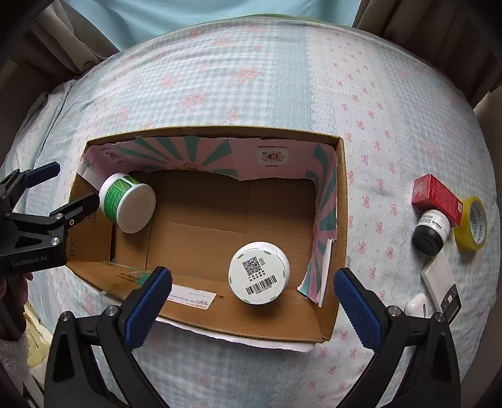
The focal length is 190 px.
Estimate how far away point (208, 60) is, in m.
0.281
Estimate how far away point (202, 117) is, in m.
0.255
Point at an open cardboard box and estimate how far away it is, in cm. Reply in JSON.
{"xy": [342, 201], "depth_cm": 12.4}
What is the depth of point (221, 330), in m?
0.118
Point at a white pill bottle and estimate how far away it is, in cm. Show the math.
Position in the image: (259, 276)
Opposite edges: (228, 273), (289, 273)
Span in pixels = 289 - 228 = 61 px
Real span ~ 3.9 cm
Depth = focal length * real span / span in pixels = 190 * 3.9 / 61 = 12.1 cm
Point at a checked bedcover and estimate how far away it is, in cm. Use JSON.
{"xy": [251, 78], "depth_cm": 25.8}
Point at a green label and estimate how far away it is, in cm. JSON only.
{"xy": [114, 200], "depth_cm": 17.7}
